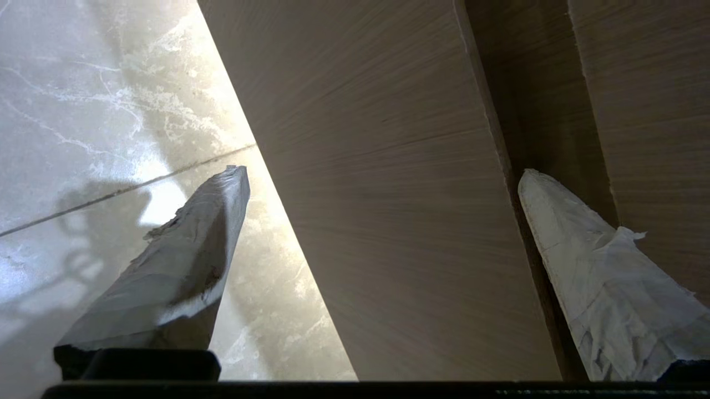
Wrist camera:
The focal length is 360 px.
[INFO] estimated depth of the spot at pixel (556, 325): 12.8 centimeters
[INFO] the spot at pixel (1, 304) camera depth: 38.9 centimeters
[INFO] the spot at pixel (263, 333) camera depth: 53.1 centimeters
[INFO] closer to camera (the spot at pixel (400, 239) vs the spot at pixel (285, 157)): The spot at pixel (400, 239)
